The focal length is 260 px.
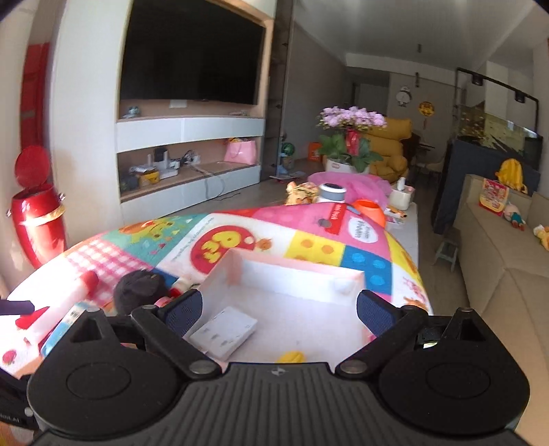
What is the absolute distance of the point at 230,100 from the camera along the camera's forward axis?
7.190 feet

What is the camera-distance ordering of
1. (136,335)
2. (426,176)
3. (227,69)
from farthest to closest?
(426,176), (227,69), (136,335)

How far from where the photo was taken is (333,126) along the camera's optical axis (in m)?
1.33

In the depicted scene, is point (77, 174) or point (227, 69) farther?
point (227, 69)

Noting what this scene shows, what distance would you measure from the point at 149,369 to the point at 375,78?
6260 mm

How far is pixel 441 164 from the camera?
10.391ft

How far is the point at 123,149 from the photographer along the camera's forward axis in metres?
1.37

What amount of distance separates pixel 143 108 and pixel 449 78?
17.310 feet

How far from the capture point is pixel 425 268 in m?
1.48

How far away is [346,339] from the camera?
1.008 ft

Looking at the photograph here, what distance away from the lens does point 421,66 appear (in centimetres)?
380.4

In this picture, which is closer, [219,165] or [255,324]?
[255,324]

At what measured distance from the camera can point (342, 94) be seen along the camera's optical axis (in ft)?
15.88

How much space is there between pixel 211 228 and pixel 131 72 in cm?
151.3

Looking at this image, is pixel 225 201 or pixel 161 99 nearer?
pixel 161 99

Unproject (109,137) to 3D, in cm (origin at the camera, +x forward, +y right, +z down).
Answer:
(122.4, -101.5, -56.3)

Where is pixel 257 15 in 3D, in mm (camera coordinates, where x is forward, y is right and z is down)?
(1937, -215, -2218)

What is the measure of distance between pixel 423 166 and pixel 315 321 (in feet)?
12.96

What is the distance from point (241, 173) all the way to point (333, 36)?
3514mm

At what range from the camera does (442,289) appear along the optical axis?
126.9 cm

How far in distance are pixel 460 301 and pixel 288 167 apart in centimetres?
278.9

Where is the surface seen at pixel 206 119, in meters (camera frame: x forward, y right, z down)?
(1.905, -0.594, -0.913)

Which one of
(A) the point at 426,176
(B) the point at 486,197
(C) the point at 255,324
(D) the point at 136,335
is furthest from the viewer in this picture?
(A) the point at 426,176
